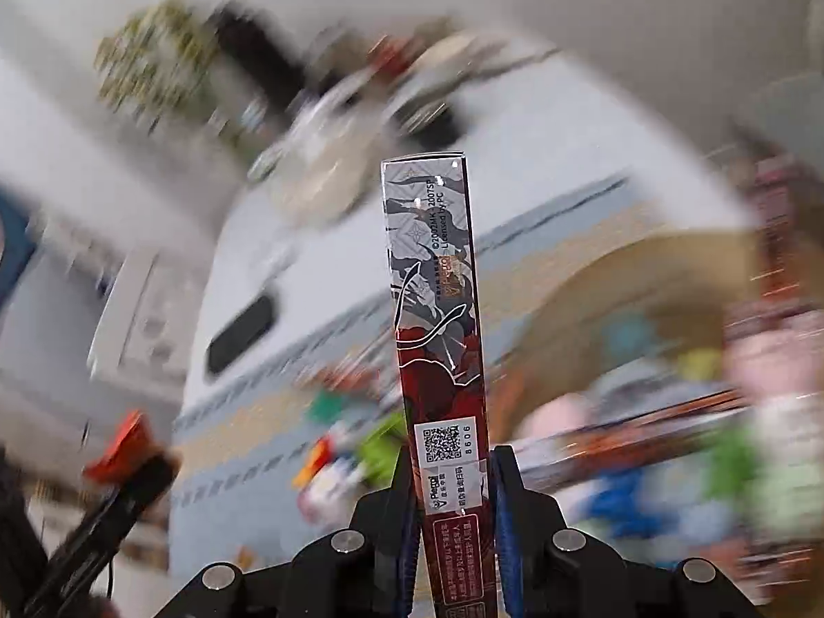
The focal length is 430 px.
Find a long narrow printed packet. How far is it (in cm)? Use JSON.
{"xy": [439, 331], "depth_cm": 9.2}
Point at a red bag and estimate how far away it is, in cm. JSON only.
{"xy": [125, 441], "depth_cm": 17.7}
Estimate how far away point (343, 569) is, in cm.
7.0
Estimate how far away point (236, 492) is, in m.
0.44
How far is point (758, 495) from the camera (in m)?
0.16
